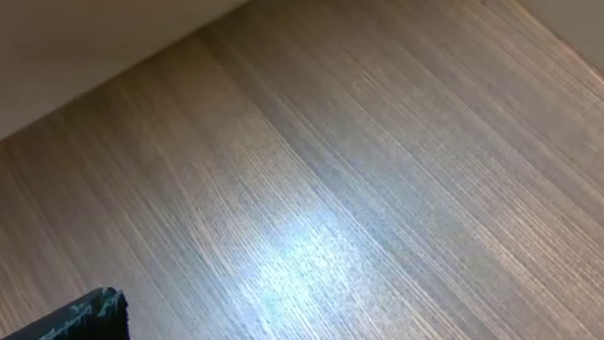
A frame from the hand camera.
Input: How far is pixel column 601, row 208 from me, looking through this camera?
Output: 421mm.
Input: How far is pixel column 515, row 167 from me, looking through this camera?
Output: 448mm.
Input: How far is pixel column 314, row 241 from me, looking through this camera?
Output: 450mm.
